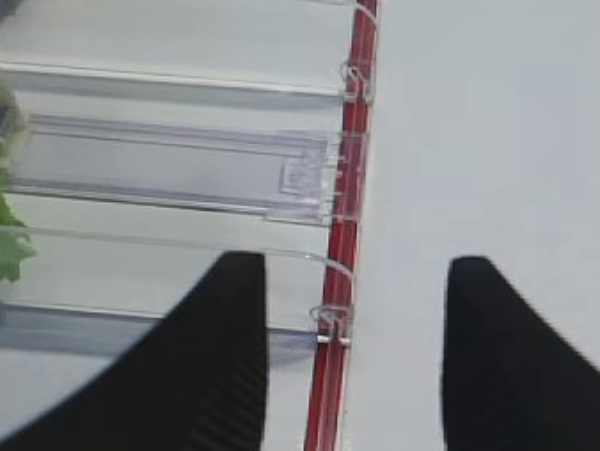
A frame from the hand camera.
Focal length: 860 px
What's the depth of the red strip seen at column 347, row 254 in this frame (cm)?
31.8 centimeters.
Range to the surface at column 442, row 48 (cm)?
36.9 centimeters.
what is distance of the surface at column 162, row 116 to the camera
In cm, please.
35.2 centimeters.
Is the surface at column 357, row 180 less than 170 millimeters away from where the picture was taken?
No.
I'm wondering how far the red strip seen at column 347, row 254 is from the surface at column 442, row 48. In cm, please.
11.1 centimeters.
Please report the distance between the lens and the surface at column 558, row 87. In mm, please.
357 millimeters.
